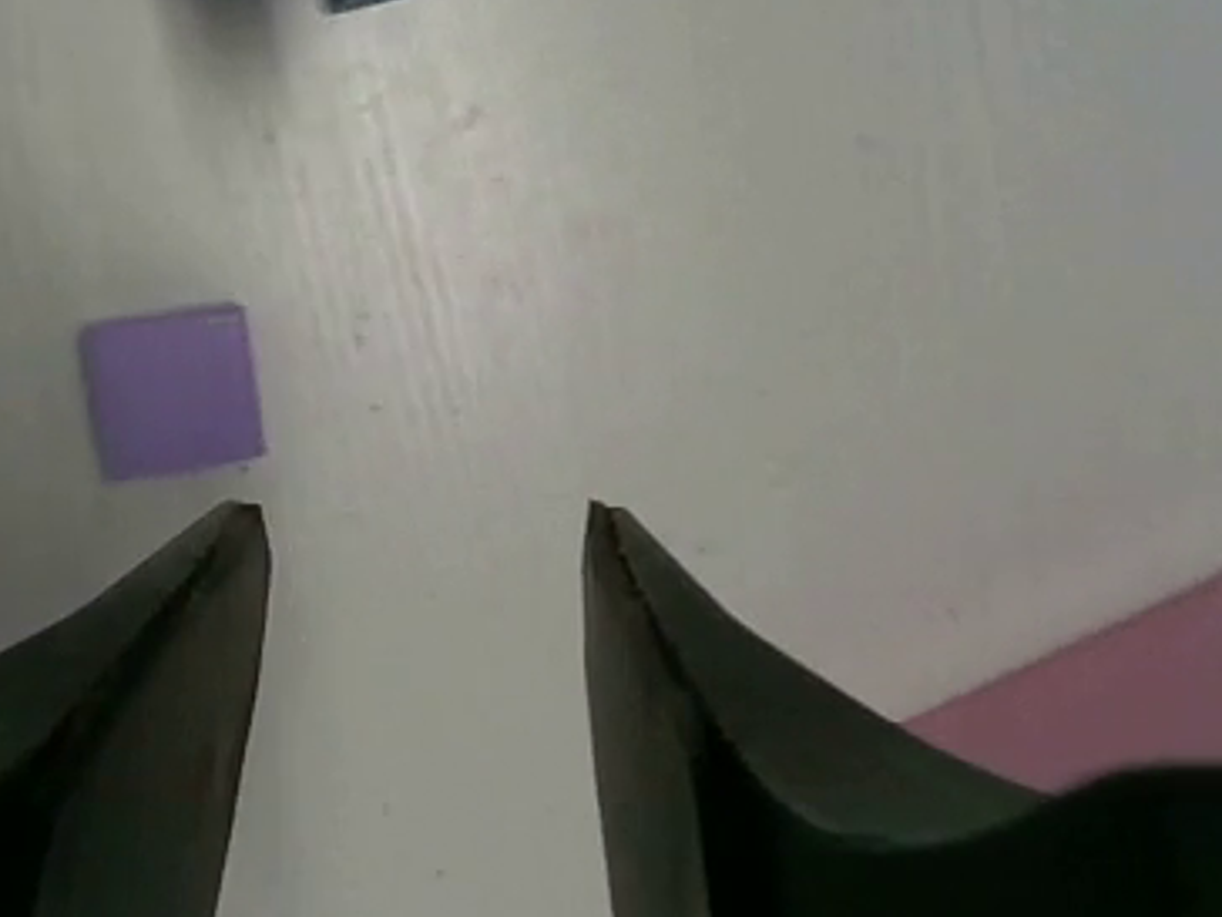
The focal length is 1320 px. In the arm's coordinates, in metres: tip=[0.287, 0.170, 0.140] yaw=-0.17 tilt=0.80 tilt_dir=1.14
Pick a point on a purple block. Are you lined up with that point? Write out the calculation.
Purple block: at (176, 391)
Spot straight below the gripper: (288, 400)
Error right in the picture ~ -0.023 m
Error up in the picture ~ 0.004 m
Picture right, in the arm's axes = (cos(yaw), sin(yaw)) = (cos(-0.17), sin(-0.17)) = (0.986, -0.169)
Picture up, in the arm's axes = (-sin(yaw), cos(yaw)) = (0.169, 0.986)
Move = error right * picture right + error up * picture up = -0.023 * (0.986, -0.169) + 0.004 * (0.169, 0.986) = (-0.022, 0.008) m
Goal = tip + move = (0.287, 0.170) + (-0.022, 0.008) = (0.265, 0.178) m
Distance to move = sqrt((-0.022)**2 + 0.008**2) = 0.023 m
Lined up (within 0.02 m)? 0.023 >= 0.02, so no
